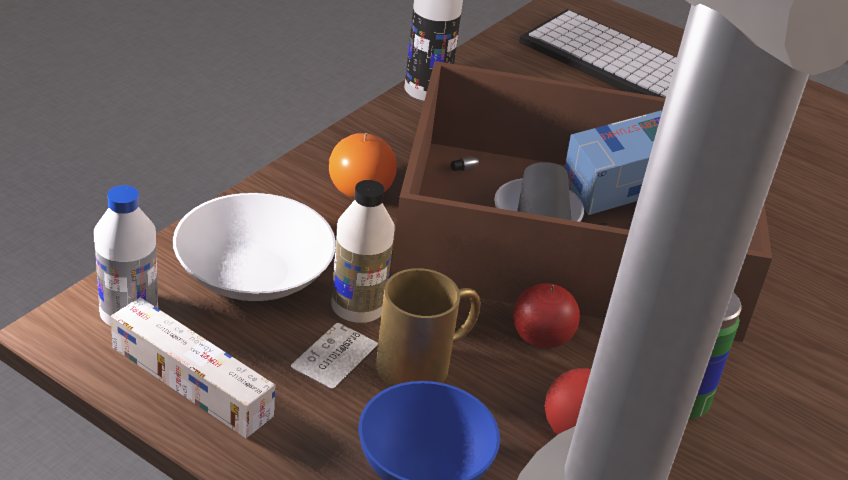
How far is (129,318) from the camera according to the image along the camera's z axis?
4.119 ft

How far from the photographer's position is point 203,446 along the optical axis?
1193 millimetres

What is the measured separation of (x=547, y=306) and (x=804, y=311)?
0.34 m

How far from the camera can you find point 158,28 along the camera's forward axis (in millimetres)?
3258

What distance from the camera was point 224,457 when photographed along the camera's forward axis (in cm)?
118.5

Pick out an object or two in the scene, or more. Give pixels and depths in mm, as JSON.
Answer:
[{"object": "card", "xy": [334, 355], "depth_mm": 1309}]

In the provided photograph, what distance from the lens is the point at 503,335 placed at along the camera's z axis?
1.36 m

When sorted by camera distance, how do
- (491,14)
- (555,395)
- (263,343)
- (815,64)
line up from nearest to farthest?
(815,64) < (555,395) < (263,343) < (491,14)

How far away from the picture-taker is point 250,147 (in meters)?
2.88

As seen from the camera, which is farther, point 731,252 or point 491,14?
point 491,14

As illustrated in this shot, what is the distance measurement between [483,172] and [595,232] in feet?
0.98

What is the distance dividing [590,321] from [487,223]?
0.552 feet

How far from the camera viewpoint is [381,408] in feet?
3.96

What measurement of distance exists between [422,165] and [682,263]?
2.518 ft

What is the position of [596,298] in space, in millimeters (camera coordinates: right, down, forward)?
(191, 65, 1387)

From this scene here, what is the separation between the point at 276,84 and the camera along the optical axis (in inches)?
122.13

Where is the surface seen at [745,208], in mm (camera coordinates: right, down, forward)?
(194, -19, 754)

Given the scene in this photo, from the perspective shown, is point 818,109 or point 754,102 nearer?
point 754,102
